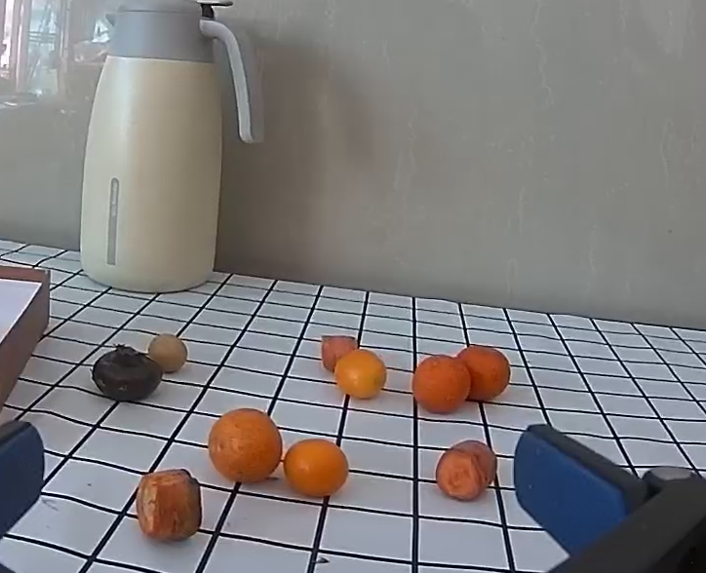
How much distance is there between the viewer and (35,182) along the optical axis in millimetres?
796

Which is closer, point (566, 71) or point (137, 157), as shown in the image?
point (137, 157)

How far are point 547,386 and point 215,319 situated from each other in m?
0.287

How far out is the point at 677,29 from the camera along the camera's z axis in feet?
2.307

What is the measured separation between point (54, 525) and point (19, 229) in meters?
0.589

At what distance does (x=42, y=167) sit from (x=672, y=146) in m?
0.715

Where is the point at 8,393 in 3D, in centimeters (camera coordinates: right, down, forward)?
(-21.7, 7.0, 42.3)

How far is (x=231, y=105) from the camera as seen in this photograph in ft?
2.407

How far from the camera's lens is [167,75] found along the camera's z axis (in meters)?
0.623

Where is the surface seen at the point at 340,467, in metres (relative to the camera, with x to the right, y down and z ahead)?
(-0.005, 0.094, 0.373)

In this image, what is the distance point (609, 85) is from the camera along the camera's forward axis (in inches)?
28.52

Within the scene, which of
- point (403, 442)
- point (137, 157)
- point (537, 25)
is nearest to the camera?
point (403, 442)

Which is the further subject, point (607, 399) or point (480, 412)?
point (607, 399)

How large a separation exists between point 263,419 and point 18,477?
0.272 m

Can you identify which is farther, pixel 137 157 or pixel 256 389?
pixel 137 157

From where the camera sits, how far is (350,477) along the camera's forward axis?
0.405m

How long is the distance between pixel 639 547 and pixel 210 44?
2.122ft

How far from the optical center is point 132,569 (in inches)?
11.64

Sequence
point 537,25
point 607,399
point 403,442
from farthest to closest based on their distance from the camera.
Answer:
point 537,25, point 607,399, point 403,442

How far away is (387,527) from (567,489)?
255mm

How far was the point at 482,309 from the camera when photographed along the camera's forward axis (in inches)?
29.72

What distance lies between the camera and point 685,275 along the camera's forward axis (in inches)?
30.16

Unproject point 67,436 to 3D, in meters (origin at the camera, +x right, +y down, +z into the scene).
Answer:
(-0.165, 0.089, 0.397)
